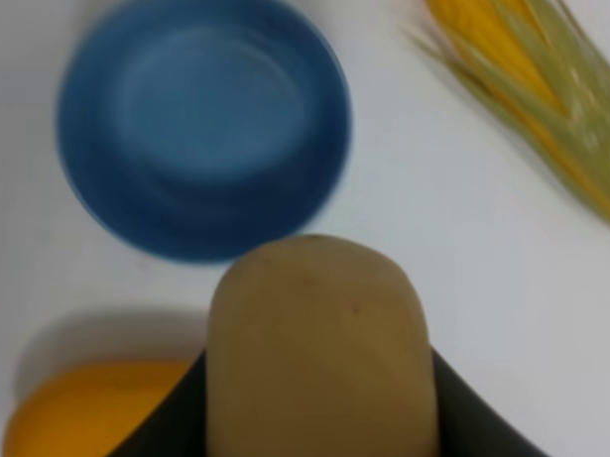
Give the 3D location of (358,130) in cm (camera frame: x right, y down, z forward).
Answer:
(2.6, -4.7, 29.0)

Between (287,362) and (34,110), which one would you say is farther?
(34,110)

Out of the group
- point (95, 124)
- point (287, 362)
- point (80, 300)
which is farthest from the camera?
point (80, 300)

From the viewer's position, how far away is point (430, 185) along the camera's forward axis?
0.299 meters

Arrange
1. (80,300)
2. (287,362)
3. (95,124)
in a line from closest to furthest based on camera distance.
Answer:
1. (287,362)
2. (95,124)
3. (80,300)

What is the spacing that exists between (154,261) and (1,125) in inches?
3.62

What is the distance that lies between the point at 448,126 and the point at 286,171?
0.083m

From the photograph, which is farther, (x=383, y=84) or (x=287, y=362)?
(x=383, y=84)

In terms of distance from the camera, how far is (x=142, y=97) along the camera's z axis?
0.265 m

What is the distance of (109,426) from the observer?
0.269 meters

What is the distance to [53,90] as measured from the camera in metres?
0.274

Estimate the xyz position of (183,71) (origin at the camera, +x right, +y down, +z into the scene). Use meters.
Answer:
(-0.054, -0.069, 0.266)

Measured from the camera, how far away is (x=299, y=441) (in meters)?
0.080

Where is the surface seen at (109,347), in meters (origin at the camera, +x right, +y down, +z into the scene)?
(-0.098, 0.060, 0.301)

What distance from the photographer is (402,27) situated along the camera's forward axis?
0.282 m

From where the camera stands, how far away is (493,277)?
0.312 metres

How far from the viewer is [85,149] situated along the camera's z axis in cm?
25.1

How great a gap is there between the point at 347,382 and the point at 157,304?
0.230 metres

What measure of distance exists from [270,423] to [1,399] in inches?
10.66

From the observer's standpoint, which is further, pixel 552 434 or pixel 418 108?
pixel 552 434

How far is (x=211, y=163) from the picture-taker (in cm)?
27.9

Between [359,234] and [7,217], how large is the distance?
169 millimetres

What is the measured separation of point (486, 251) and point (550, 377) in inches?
3.21
